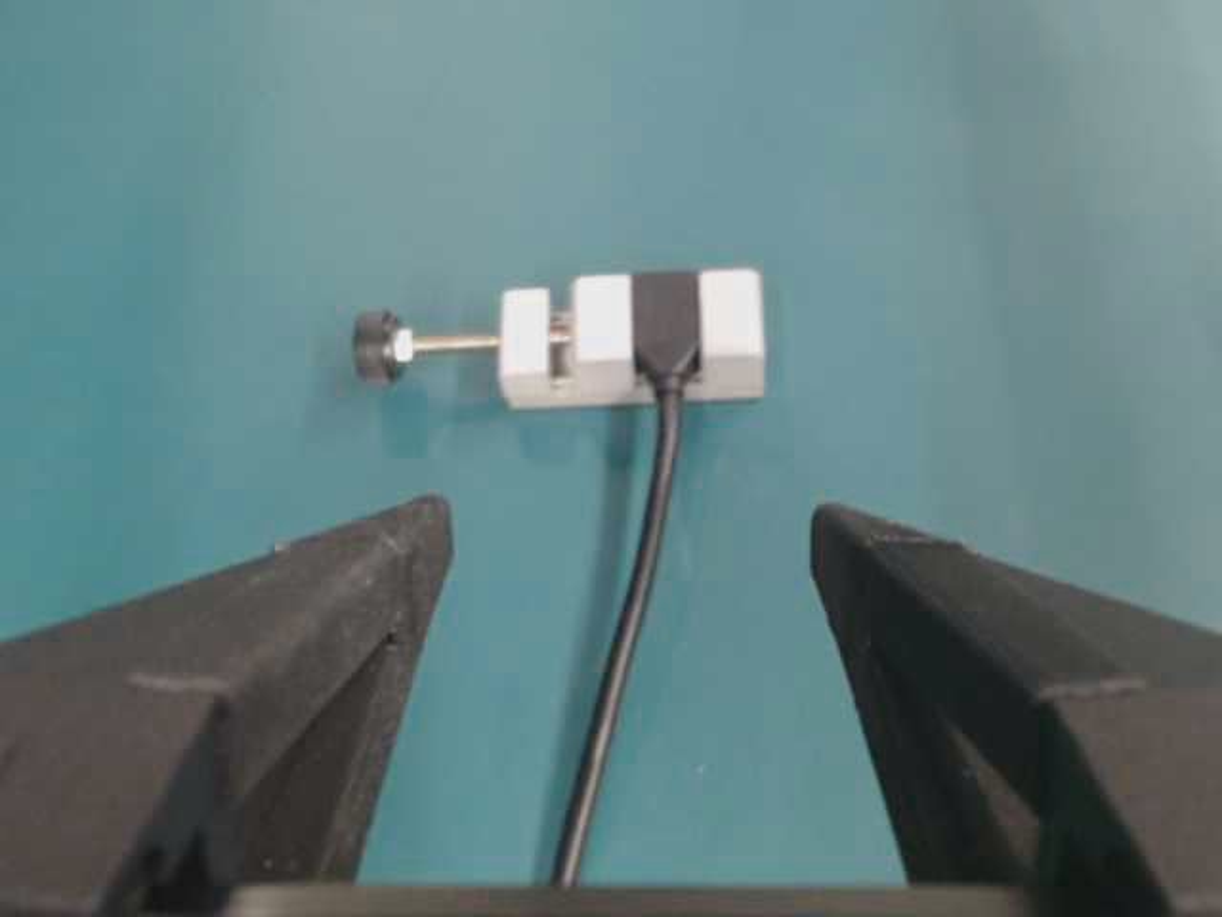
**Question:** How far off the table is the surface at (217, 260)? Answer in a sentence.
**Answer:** Its height is 0.0 centimetres.

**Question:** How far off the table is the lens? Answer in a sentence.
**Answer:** It's 27.4 centimetres up.

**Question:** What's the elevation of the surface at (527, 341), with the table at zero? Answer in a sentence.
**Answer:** It's 2.0 centimetres up.

